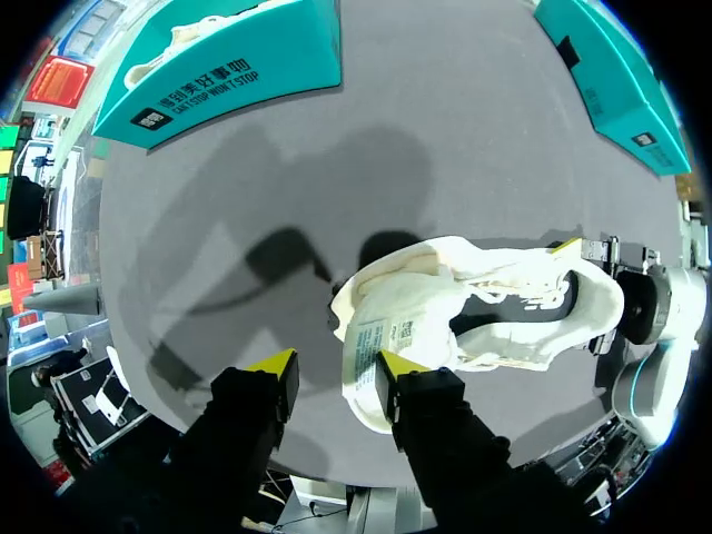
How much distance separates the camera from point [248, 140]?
The distance from the camera to point [248, 140] is 24.6 centimetres.
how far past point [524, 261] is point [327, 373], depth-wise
From the camera, point [327, 373] is more distant than point [524, 261] by 7.9 centimetres.
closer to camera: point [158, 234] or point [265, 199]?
Comparing point [158, 234] and point [265, 199], the smaller distance from the camera belongs to point [265, 199].
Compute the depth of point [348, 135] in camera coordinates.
Relative to the camera, point [348, 135] sits at a depth of 22.8 centimetres.
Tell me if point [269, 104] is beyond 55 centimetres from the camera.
nope
